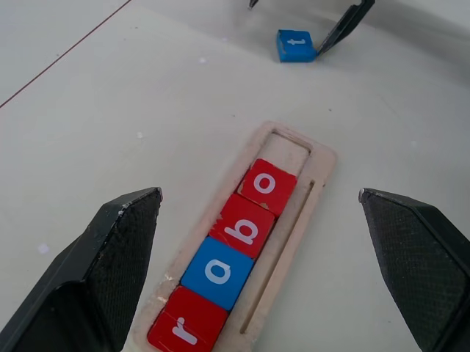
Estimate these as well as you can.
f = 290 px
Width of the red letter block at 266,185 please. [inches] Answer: 1.2 inches
